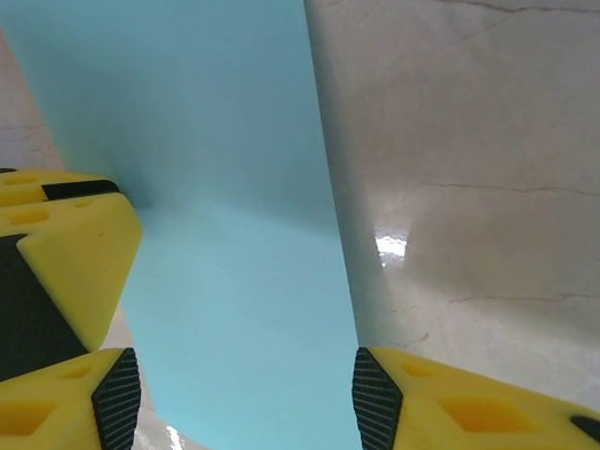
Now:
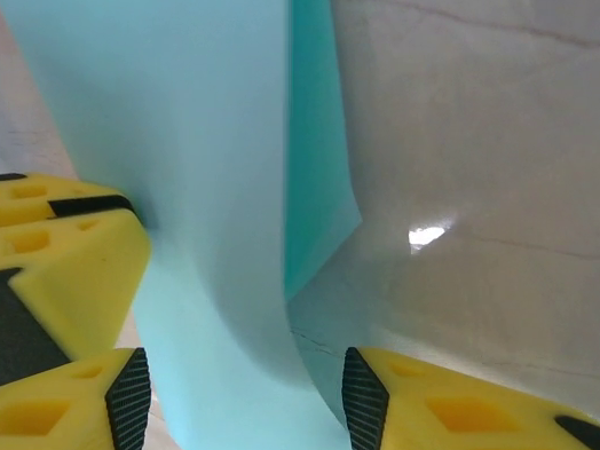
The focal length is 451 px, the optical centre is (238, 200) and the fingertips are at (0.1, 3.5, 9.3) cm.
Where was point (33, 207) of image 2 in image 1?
[29, 190]
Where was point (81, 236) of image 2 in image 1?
[79, 211]
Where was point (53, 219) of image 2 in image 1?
[48, 201]
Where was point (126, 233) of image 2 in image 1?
[119, 212]
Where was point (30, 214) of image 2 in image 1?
[26, 196]
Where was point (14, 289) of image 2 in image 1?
[21, 250]
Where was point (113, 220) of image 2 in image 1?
[107, 201]
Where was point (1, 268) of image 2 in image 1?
[7, 234]
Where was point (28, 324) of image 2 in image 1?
[32, 287]
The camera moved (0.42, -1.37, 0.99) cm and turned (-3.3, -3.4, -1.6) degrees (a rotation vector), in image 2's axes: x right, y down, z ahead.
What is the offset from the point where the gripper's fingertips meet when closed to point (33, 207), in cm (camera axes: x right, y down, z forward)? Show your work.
In image 1: (29, 190)
Lens distortion: small
Corrected for the turn = (29, 190) rotated by (3.3, 3.4, 1.6) degrees = (61, 159)
Disparity in y = 159 - 207 = -48 px
Pixels from centre = 159 - 200 = -41 px
Depth = (focal length * move down - pixels from centre * move ahead) / disparity = (451 * (-1.37) - (-41) * 0.99) / (-48) = (-617.87 - (-40.59)) / (-48) = -577.28 / (-48) = 12.0 cm
Right of the camera = (x - centre x) * depth / focal length = (33 - 238) * 12.0 / 451 = -5.5 cm
Down from the camera = (y - centre y) * depth / focal length = (207 - 200) * 12.0 / 451 = 0.2 cm
Offset = (right, down, depth) - fingertips = (-5.5, 0.2, 12.0) - (0.1, 3.5, 9.3) = (-5.6, -3.3, 2.7) cm
If I closed now, would that point be between the fingertips? no
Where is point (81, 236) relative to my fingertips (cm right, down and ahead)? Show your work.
In image 1: (79, 211)
Lens distortion: small
Corrected for the turn = (79, 211) rotated by (3.3, 3.4, 1.6) degrees = (109, 181)
Disparity in y = 181 - 236 = -55 px
Pixels from centre = 181 - 200 = -19 px
Depth = (focal length * move down - pixels from centre * move ahead) / disparity = (451 * (-1.37) - (-19) * 0.99) / (-55) = (-617.87 - (-18.81)) / (-55) = -599.06 / (-55) = 10.9 cm
Right of the camera = (x - centre x) * depth / focal length = (81 - 238) * 10.9 / 451 = -3.8 cm
Down from the camera = (y - centre y) * depth / focal length = (236 - 200) * 10.9 / 451 = 0.9 cm
Offset = (right, down, depth) - fingertips = (-3.8, 0.9, 10.9) - (0.1, 3.5, 9.3) = (-3.9, -2.6, 1.6) cm
If I closed now, would that point be between the fingertips? no
